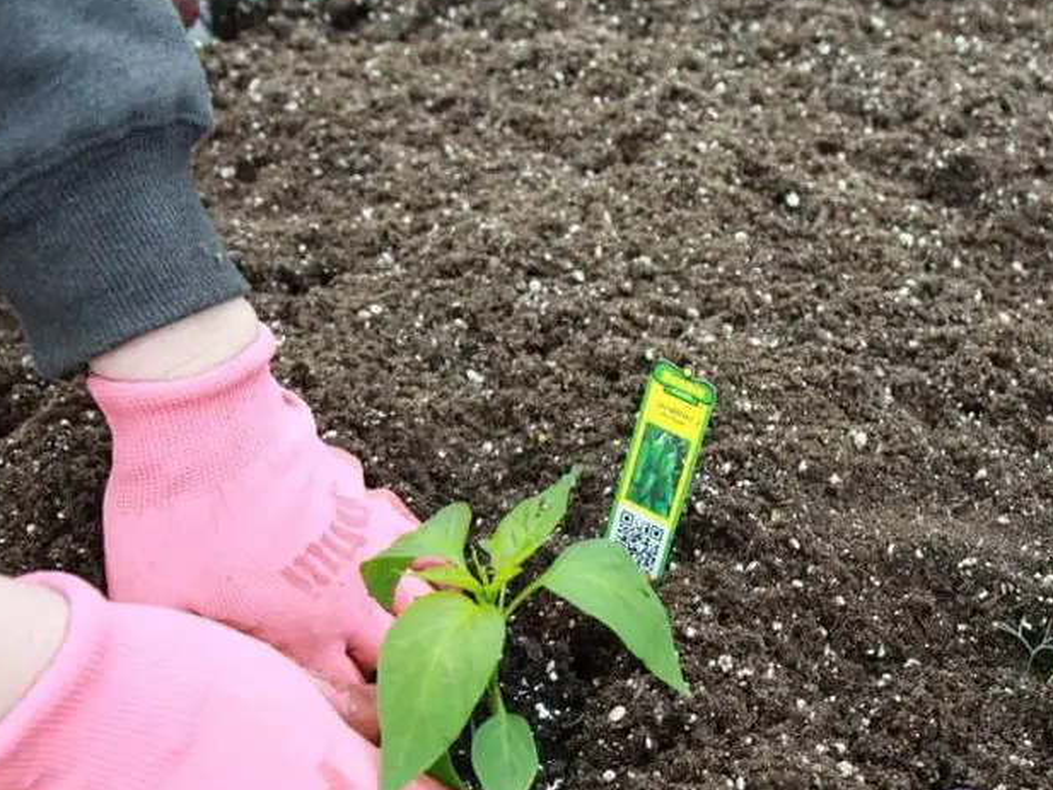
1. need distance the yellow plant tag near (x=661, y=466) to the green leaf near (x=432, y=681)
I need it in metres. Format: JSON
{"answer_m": 0.145}
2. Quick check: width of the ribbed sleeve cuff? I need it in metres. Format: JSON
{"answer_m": 0.081}
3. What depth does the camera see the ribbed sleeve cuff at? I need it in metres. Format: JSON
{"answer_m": 0.692}
